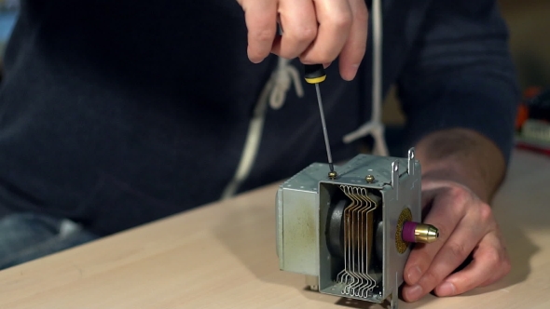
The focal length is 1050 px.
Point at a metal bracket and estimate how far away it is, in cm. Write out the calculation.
Position in the image: (395, 178)
Opposite edges: (395, 160), (396, 198)
Size in the image = √((396 - 395)² + (198 - 160)²) = 38 px
Physical size ≈ 2.6 cm
Depth = focal length × physical size / size in the image = 1050 × 2.6 / 38 = 71.8 cm
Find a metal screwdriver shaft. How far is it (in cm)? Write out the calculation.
Position in the image: (316, 79)
Opposite edges: (312, 64), (334, 179)
Size in the image = √((334 - 312)² + (179 - 64)²) = 117 px
Physical size ≈ 8.4 cm
Depth = focal length × physical size / size in the image = 1050 × 8.4 / 117 = 75.4 cm
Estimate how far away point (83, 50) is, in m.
0.962
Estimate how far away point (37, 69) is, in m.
0.981
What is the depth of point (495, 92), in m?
1.045
